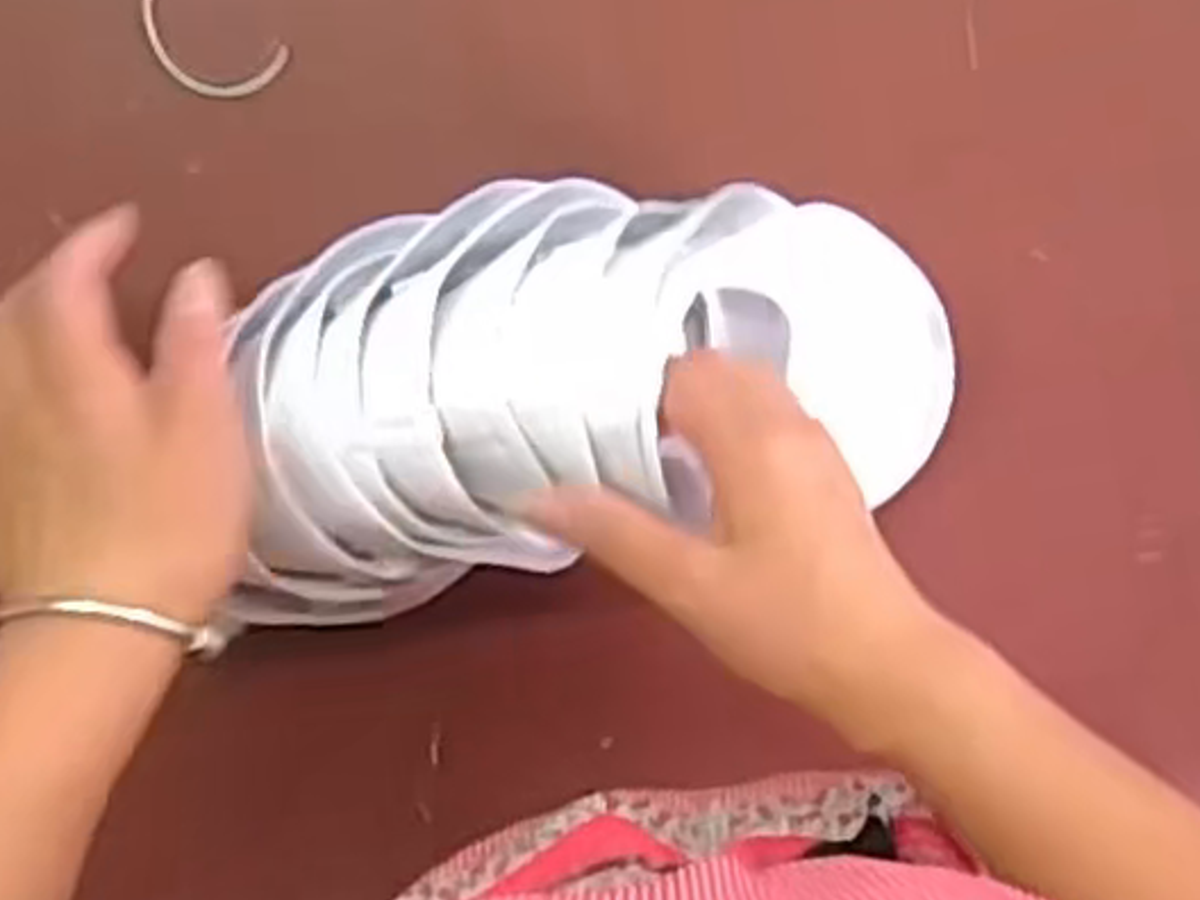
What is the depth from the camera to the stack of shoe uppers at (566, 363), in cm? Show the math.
Edges: (256, 454), (939, 295)
True size across the line of sight ≈ 25.2 cm
Size in the image = sqrt((939 - 256)^2 + (454 - 295)^2) = 701 px
Focal length ≈ 1550 px
Depth = focal length * true size / size in the image = 1550 * 25.2 / 701 = 55.7 cm
